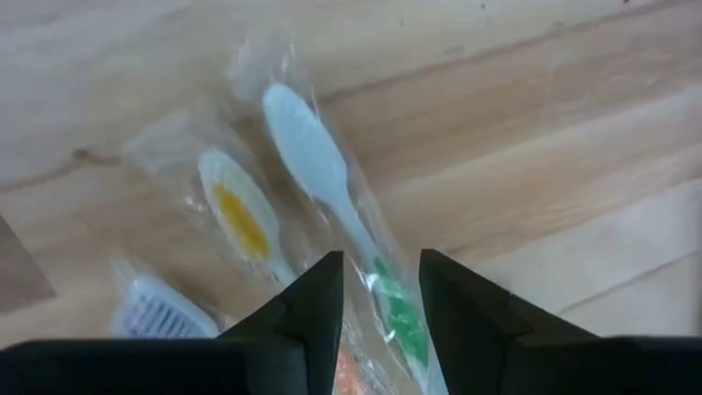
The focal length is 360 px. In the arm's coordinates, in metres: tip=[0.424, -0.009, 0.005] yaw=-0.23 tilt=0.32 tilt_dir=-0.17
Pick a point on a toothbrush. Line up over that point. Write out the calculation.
Toothbrush: at (313, 159)
Where the gripper would land: (370, 244)
Gap right in the image ≈ -0.019 m
Gap up in the image ≈ 0.032 m
Image right, in the arm's axes = (cos(yaw), sin(yaw)) = (cos(-0.23), sin(-0.23)) = (0.974, -0.228)
Image up, in the arm's axes = (-sin(yaw), cos(yaw)) = (0.228, 0.974)
Move = gap right · image right + gap up · image up = -0.019 · (0.974, -0.228) + 0.032 · (0.228, 0.974) = (-0.011, 0.036) m
New position = tip + move = (0.424, -0.009) + (-0.011, 0.036) = (0.413, 0.027) m
Distance to move = √((-0.011)² + 0.036²) = 0.038 m
Lined up to begin with (within 0.02 m)? 0.038 ≥ 0.02, so no
